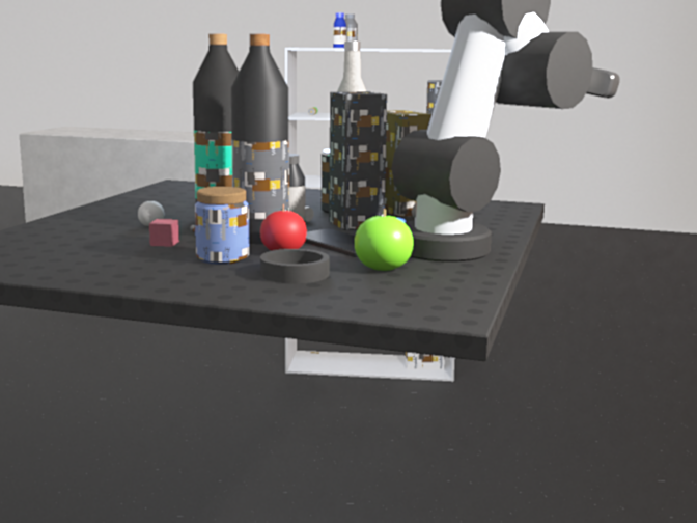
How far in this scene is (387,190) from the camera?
1571mm

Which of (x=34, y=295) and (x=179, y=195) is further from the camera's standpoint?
(x=179, y=195)

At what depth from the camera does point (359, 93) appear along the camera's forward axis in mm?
1398

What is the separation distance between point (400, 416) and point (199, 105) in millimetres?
1606

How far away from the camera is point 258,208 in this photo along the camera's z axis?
131.3 cm

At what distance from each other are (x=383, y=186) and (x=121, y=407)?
1.694 metres

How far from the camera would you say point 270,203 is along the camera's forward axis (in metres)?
1.315

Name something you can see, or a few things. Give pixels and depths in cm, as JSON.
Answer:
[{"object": "jar", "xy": [221, 225], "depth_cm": 118.5}, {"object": "bottle", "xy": [260, 134], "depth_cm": 128.6}, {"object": "box", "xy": [357, 157], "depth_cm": 140.8}, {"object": "cube", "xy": [164, 232], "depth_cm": 130.0}]

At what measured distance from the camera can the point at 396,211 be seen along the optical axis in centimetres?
155.0

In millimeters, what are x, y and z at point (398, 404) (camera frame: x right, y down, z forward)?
(166, 471, 2874)

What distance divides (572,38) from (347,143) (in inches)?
14.98

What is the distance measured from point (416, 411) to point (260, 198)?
65.20 inches

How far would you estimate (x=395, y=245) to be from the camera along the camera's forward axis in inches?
45.20

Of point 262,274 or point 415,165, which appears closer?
point 262,274

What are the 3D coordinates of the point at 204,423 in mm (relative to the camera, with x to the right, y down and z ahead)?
(-447, 505, 2700)

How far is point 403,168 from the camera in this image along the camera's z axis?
4.140ft

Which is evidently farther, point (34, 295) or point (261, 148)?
point (261, 148)

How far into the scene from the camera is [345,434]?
104.24 inches
